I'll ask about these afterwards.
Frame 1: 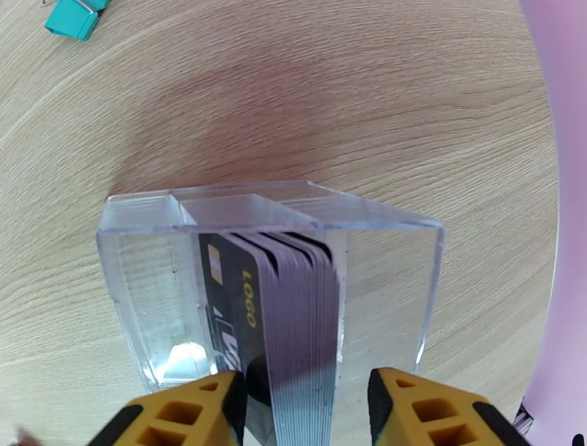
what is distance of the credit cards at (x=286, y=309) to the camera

0.071 m

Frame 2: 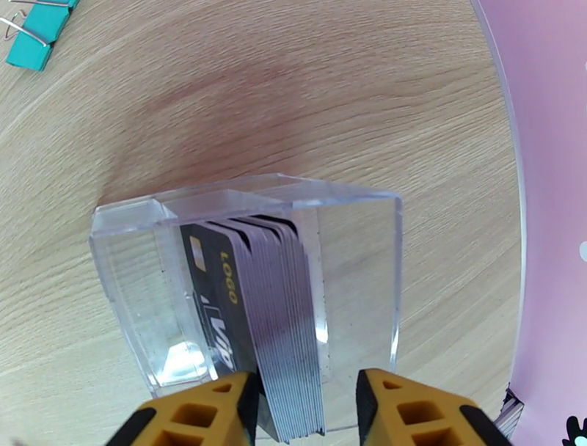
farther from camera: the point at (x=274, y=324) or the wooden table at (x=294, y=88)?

The wooden table at (x=294, y=88)

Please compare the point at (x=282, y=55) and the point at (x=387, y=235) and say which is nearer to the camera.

The point at (x=282, y=55)

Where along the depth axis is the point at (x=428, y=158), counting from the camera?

0.161 m

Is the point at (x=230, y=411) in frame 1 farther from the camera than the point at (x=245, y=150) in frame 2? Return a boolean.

False

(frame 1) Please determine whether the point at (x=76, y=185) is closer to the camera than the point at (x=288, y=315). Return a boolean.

False

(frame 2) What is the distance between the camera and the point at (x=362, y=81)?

0.140 m

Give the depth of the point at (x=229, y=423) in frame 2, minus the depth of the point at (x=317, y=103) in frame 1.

-0.064 m

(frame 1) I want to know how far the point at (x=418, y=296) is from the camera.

0.162 m

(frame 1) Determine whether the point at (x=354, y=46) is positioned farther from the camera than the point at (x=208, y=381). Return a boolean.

True

